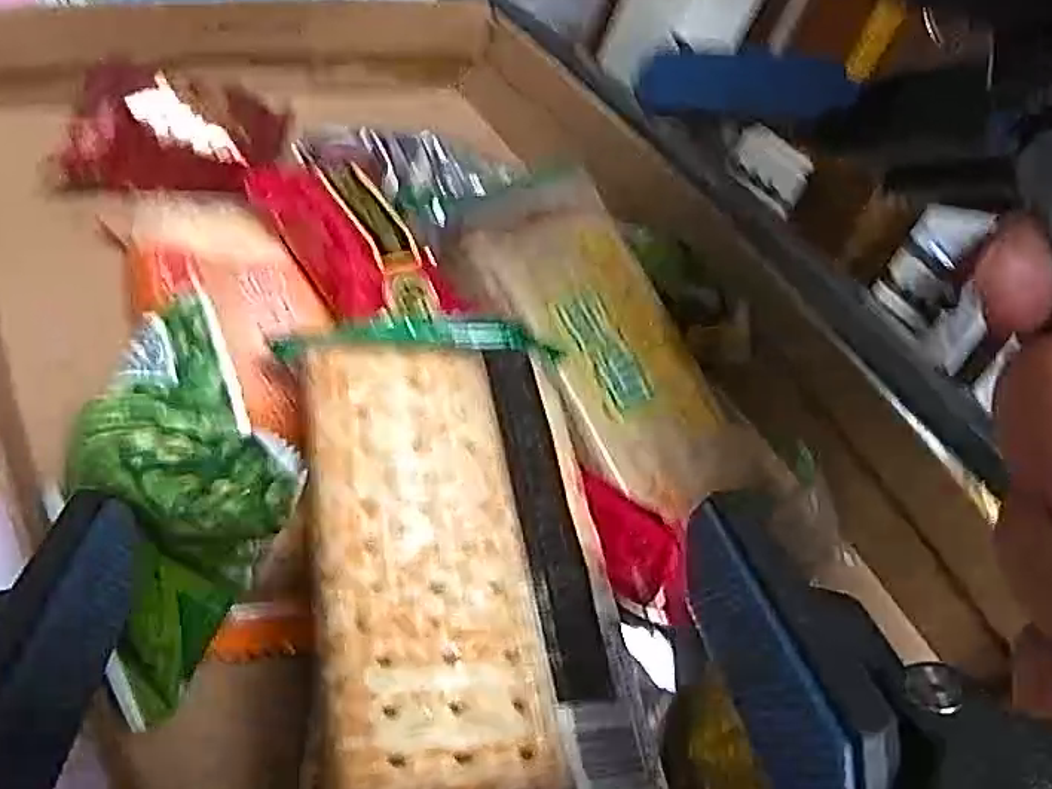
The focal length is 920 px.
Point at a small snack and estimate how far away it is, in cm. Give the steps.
Pixel: (147, 127)
Edge pixels: (71, 119), (279, 154)
Size in the image = sqrt((279 - 71)**2 + (154 - 119)**2) = 211 px
Physical size ~ 6.0 cm
Depth = focal length * physical size / size in the image = 920 * 6.0 / 211 = 26.2 cm
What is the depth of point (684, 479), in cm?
19.8
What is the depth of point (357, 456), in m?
0.149
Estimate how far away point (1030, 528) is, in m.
0.101
